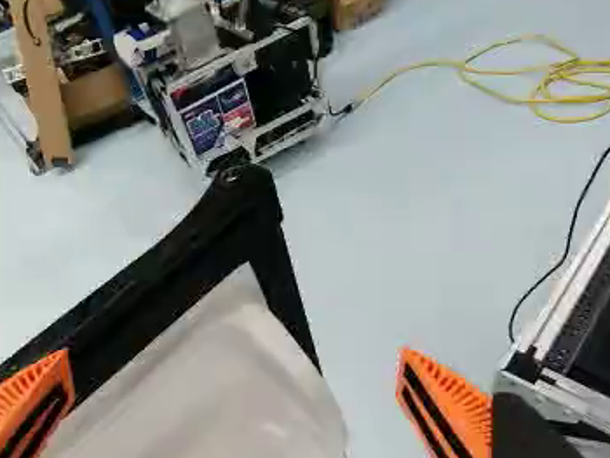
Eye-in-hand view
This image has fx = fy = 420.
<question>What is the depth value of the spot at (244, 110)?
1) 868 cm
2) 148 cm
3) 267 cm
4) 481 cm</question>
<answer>2) 148 cm</answer>
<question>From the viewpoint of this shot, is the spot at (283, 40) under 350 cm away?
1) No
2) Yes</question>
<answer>2) Yes</answer>
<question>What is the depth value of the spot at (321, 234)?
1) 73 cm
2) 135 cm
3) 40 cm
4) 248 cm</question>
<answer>2) 135 cm</answer>
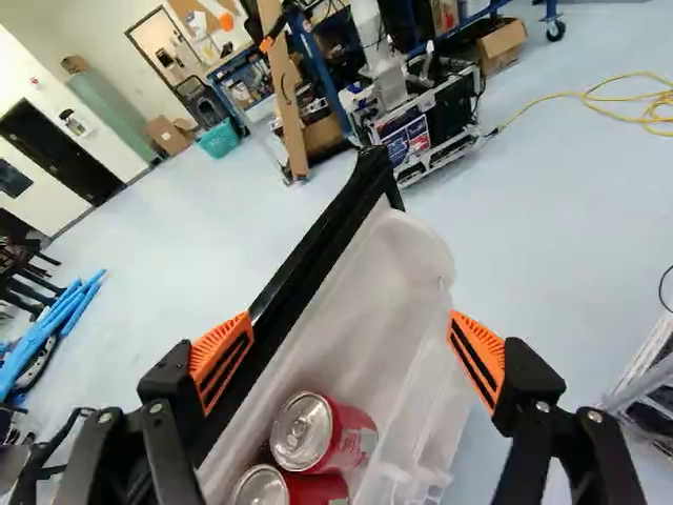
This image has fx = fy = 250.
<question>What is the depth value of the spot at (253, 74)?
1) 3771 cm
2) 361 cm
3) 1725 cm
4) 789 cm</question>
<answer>2) 361 cm</answer>
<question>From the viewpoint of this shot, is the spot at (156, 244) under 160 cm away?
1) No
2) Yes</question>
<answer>1) No</answer>
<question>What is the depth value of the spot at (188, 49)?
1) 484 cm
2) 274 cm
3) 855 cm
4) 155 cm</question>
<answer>1) 484 cm</answer>
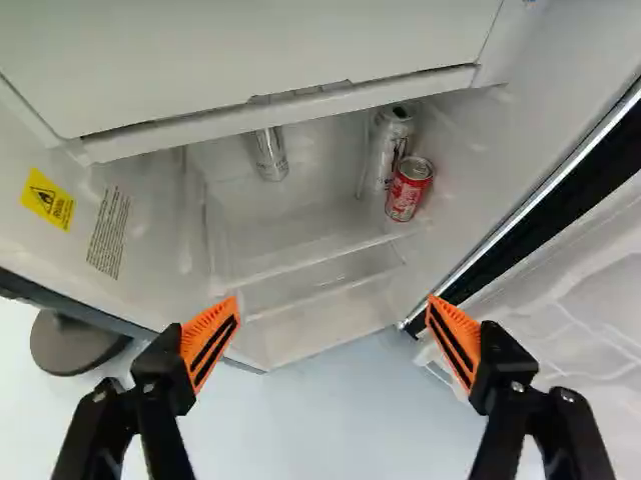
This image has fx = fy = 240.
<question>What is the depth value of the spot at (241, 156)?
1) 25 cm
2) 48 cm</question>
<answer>2) 48 cm</answer>
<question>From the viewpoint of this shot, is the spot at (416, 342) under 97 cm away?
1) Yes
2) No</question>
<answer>1) Yes</answer>
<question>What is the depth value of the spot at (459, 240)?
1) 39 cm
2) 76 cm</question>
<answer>1) 39 cm</answer>
